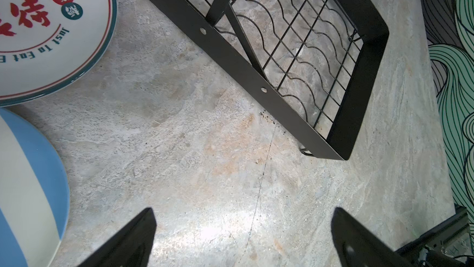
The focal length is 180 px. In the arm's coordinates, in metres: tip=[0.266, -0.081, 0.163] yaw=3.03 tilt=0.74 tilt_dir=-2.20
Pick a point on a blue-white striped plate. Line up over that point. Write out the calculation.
Blue-white striped plate: at (26, 180)
Where the gripper would land: (192, 172)
Offset right in the image ≈ -0.152 m
Offset up in the image ≈ 0.004 m
Image right, in the arm's axes = (cos(yaw), sin(yaw)) = (cos(3.03), sin(3.03)) = (-0.994, 0.111)
Image up, in the arm's axes = (-sin(yaw), cos(yaw)) = (-0.111, -0.994)
Move = offset right × image right + offset up × image up = -0.152 × (-0.994, 0.111) + 0.004 × (-0.111, -0.994) = (0.151, -0.021) m
New position = tip + move = (0.266, -0.081) + (0.151, -0.021) = (0.417, -0.102) m
Length of the move = √(0.151² + (-0.021)²) = 0.152 m
Lined up already (within 0.02 m)? 0.152 ≥ 0.02, so no
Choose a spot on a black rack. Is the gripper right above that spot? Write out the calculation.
Black rack: at (298, 38)
Where the gripper would land: (192, 172)
Offset right in the image ≈ 0.183 m
Offset up in the image ≈ 0.210 m
Image right, in the arm's axes = (cos(yaw), sin(yaw)) = (cos(3.03), sin(3.03)) = (-0.994, 0.111)
Image up, in the arm's axes = (-sin(yaw), cos(yaw)) = (-0.111, -0.994)
Move = offset right × image right + offset up × image up = 0.183 × (-0.994, 0.111) + 0.210 × (-0.111, -0.994) = (-0.205, -0.188) m
New position = tip + move = (0.266, -0.081) + (-0.205, -0.188) = (0.061, -0.269) m
Length of the move = √((-0.205)² + (-0.188)²) = 0.278 m
Lined up (within 0.02 m)? 0.278 ≥ 0.02, so no
